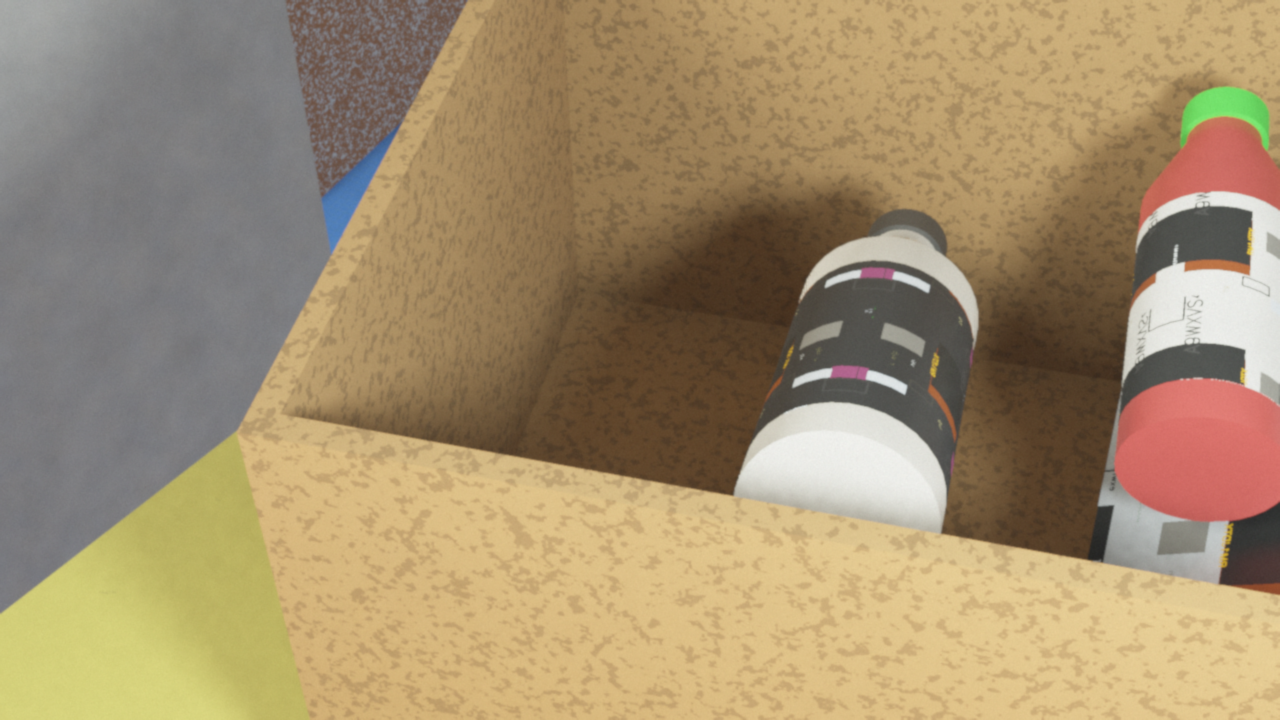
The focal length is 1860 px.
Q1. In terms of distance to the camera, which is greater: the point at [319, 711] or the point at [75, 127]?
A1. Comparing the point at [319, 711] with the point at [75, 127], the object at greater depth is the point at [75, 127].

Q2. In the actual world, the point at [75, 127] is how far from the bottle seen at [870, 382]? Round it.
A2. In the real scene, the point at [75, 127] and the bottle seen at [870, 382] are separated by 26 inches, point to point.

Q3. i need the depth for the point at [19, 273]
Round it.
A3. The depth at the point at [19, 273] is 42 inches.

